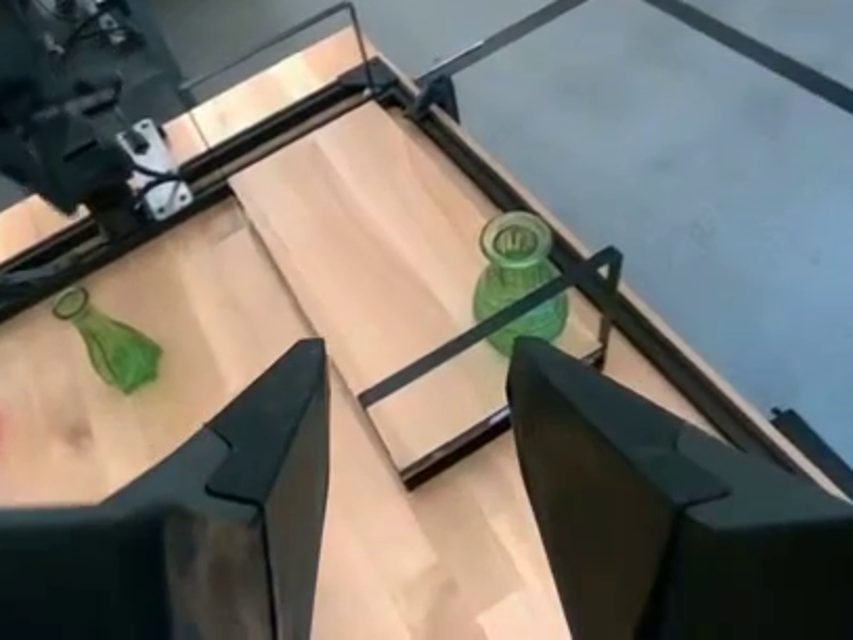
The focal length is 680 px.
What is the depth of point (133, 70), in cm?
234.3
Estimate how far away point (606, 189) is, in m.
1.783
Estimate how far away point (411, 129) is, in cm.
79.6
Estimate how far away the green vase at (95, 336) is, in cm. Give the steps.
True span ≈ 12.4 cm
Edges: (54, 306), (152, 378)
Apparent span = sqrt((152 - 54)^2 + (378 - 306)^2) = 122 px
Depth = focal length * true span / apparent span = 680 * 12.4 / 122 = 69.1 cm
